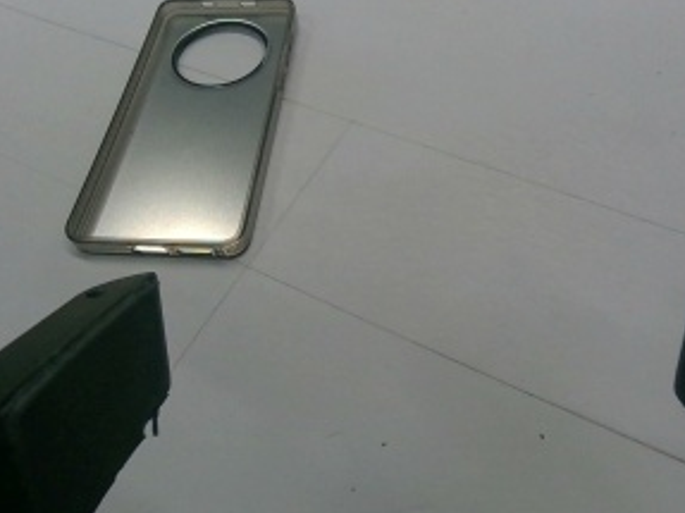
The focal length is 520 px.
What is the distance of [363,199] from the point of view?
235 millimetres

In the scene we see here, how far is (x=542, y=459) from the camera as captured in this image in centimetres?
17.1

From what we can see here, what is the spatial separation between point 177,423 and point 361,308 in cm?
8.0

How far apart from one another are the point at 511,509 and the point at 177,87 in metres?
0.255

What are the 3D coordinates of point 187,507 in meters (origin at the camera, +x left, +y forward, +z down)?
(0.052, 0.176, 0.084)

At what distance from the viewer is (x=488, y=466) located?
172mm

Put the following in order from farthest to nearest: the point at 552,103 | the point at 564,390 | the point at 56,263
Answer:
the point at 552,103 → the point at 56,263 → the point at 564,390

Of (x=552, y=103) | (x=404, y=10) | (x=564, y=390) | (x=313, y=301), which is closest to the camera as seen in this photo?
(x=564, y=390)

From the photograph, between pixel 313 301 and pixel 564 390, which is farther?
pixel 313 301

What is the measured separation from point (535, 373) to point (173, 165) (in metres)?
0.189

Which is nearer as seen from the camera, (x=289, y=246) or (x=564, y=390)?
(x=564, y=390)

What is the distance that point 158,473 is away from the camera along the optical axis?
0.182 m

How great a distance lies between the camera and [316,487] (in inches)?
6.86

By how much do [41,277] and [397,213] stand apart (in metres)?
0.156

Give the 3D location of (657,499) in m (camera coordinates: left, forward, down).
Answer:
(-0.102, 0.160, 0.079)

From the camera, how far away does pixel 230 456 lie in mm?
183

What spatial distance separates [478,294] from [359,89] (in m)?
0.131

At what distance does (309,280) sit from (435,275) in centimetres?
5.2

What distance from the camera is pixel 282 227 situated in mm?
231

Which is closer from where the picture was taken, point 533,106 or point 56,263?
point 56,263

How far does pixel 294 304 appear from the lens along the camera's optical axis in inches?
8.30

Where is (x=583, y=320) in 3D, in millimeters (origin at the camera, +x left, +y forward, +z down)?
(-93, 195, 25)

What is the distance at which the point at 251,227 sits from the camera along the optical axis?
0.231 metres
